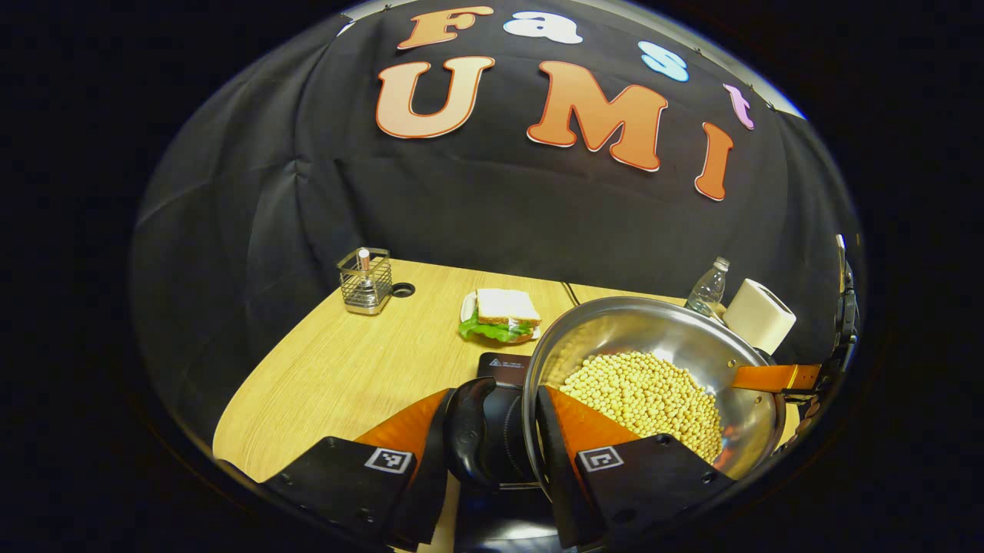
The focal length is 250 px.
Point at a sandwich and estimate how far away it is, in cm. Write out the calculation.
Location: (503, 319)
Edge pixels: (472, 312), (540, 319)
Span in the image = sqrt((540 - 472)^2 + (319 - 312)^2) = 68 px
True span: about 11.5 cm
Depth = focal length * true span / span in the image = 250 * 11.5 / 68 = 42.3 cm
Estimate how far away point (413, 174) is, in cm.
53.4
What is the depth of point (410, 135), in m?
0.474
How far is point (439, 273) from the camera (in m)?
0.587
